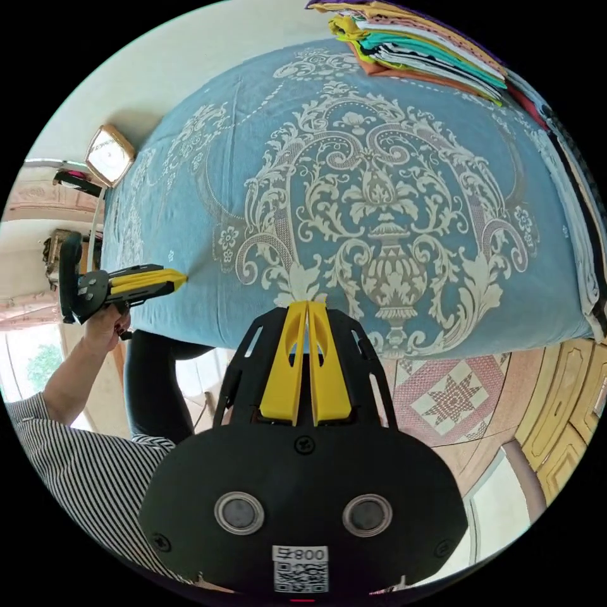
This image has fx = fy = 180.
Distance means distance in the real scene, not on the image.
How far are the point at (x=211, y=409) and the point at (x=200, y=417) from each other? Answer in a sentence.
Answer: A straight line from the point at (x=211, y=409) to the point at (x=200, y=417) would be 0.195 m long.
please estimate depth for the point at (x=234, y=224)
Answer in a sentence.
Answer: Looking through the camera, the point at (x=234, y=224) is about 0.232 m away.
How far off is the point at (x=389, y=178) from whoever took this picture? Answer in a sentence.
Answer: The estimated depth of the point at (x=389, y=178) from the camera is 0.162 m.
Tell me if the point at (x=211, y=409) is beyond 3 m from the camera. Return a boolean.
Answer: false
Estimate the camera's range to the point at (x=379, y=200). Answer in a sentence.
Answer: The camera is separated from the point at (x=379, y=200) by 0.169 m.
What's the depth of the point at (x=433, y=183) in this frame? Answer in a sentence.
Answer: Looking through the camera, the point at (x=433, y=183) is about 0.144 m away.
How far into the scene is the point at (x=446, y=285), counting from the camera? Answer in a sentence.
Answer: The point at (x=446, y=285) lies at roughly 0.151 m from the camera.
distance from camera to the point at (x=200, y=417)? Answer in a sentence.
Answer: The distance between the lens and the point at (x=200, y=417) is 1.120 m.
